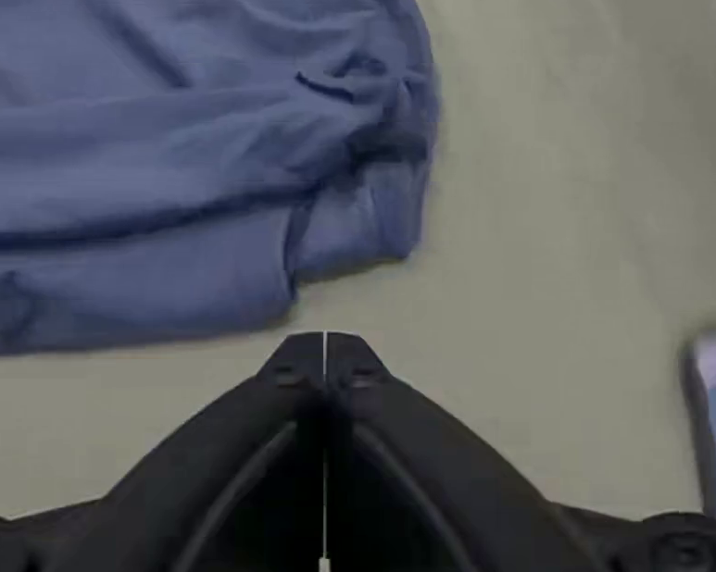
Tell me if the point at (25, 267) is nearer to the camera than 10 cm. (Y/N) N.
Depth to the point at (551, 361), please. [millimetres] It's roughly 218 mm from the lens.
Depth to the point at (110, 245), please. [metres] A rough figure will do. Approximately 0.22 m.
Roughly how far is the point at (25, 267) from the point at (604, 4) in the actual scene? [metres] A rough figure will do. That's roughly 0.38 m.
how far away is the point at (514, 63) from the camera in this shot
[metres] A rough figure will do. I'd estimate 0.28 m.
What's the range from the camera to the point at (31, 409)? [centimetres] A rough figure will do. It's 20 cm away.
